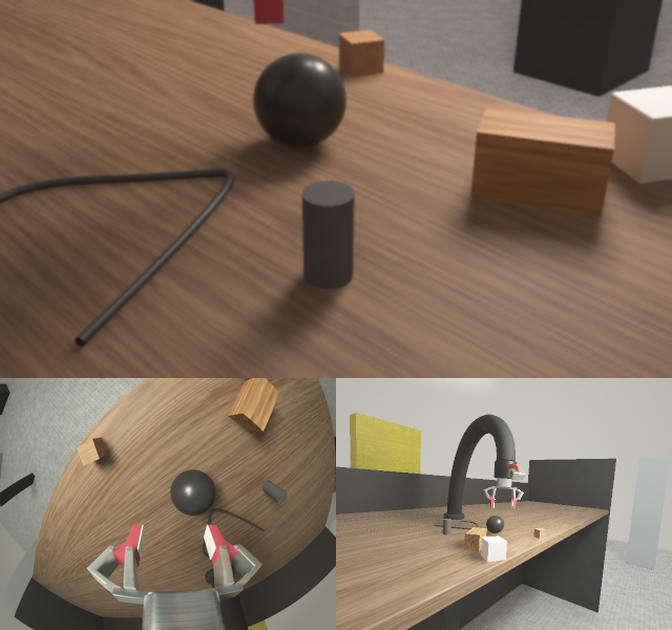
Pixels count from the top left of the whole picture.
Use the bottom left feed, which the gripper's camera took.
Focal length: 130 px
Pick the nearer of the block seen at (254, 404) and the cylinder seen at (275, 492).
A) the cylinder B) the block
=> B)
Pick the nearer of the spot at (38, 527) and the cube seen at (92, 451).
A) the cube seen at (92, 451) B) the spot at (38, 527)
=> A)
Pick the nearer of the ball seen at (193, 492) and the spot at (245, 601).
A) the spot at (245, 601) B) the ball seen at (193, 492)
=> B)
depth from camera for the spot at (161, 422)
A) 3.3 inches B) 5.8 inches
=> B)
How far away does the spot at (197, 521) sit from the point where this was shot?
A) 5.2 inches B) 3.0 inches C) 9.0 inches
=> C)
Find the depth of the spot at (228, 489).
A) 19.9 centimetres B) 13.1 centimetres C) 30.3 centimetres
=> A)
